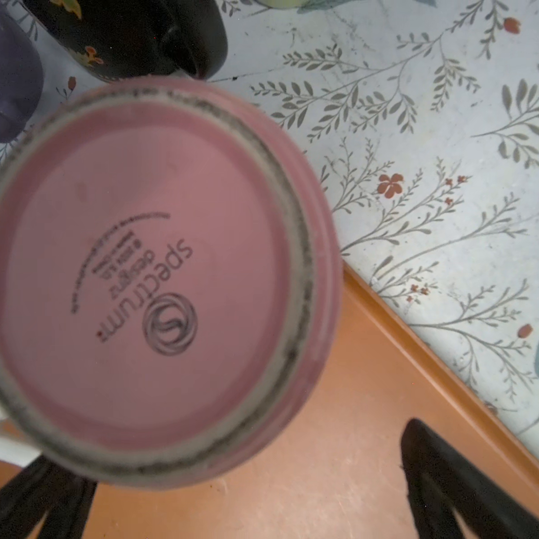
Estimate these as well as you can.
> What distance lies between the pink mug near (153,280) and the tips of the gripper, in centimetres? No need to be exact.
approx. 6 centimetres
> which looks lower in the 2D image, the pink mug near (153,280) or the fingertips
the fingertips
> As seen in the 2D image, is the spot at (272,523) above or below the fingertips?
below
